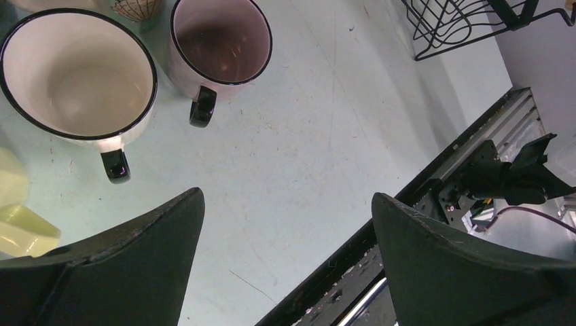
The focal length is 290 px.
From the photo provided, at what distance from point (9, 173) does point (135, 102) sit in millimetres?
118

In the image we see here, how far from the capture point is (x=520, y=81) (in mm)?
656

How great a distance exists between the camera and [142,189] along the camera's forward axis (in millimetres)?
291

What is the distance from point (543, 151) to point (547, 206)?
0.362 meters

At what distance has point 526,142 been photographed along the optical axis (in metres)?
0.628

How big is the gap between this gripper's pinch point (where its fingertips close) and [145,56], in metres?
0.154

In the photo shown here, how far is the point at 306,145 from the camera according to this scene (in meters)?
0.382

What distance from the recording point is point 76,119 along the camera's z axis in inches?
10.42

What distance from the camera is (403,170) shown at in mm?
462

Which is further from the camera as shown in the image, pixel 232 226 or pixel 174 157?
pixel 232 226

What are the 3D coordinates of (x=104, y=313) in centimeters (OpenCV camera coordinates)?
(-4.6, 3.7, 7.2)

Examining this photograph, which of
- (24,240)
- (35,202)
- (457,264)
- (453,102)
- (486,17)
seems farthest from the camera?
(486,17)

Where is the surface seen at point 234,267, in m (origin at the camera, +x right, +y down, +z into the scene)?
(-0.063, 0.117, 0.329)

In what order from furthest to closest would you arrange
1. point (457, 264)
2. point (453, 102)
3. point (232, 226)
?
point (453, 102) > point (232, 226) > point (457, 264)

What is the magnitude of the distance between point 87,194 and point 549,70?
842mm

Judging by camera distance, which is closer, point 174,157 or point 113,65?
point 113,65

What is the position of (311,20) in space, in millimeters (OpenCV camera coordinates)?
(30, -196, 397)

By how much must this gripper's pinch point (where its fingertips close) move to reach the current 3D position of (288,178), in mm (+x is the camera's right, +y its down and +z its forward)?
(0, 0, 217)

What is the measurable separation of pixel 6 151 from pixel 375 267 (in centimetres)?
42.2

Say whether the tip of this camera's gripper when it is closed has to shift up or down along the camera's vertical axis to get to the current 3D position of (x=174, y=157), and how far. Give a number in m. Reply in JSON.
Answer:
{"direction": "up", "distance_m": 0.024}

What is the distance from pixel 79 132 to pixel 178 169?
0.093 meters

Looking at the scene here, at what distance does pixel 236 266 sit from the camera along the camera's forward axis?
1.084 ft

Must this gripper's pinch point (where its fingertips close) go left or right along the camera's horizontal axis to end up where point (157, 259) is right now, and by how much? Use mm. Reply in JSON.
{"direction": "left", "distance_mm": 44}

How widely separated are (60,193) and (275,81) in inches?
9.94

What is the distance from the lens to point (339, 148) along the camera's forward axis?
0.406 metres

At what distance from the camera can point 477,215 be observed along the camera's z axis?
0.528 m

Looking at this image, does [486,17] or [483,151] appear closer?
[483,151]
